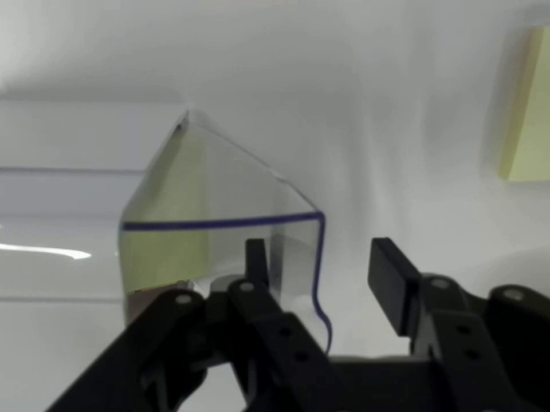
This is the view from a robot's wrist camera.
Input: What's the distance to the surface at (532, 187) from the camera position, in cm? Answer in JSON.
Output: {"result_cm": 24.1}
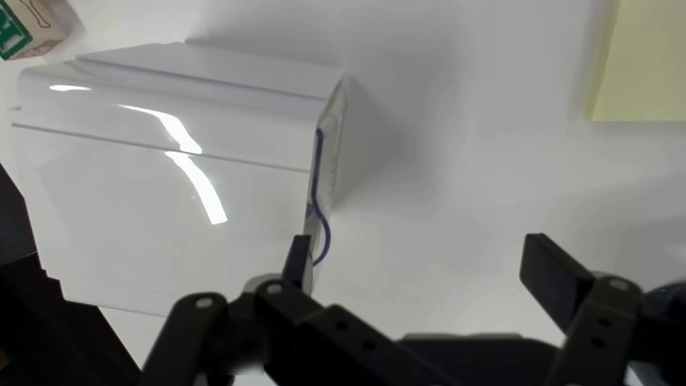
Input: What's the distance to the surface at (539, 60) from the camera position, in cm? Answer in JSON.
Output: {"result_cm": 24.9}
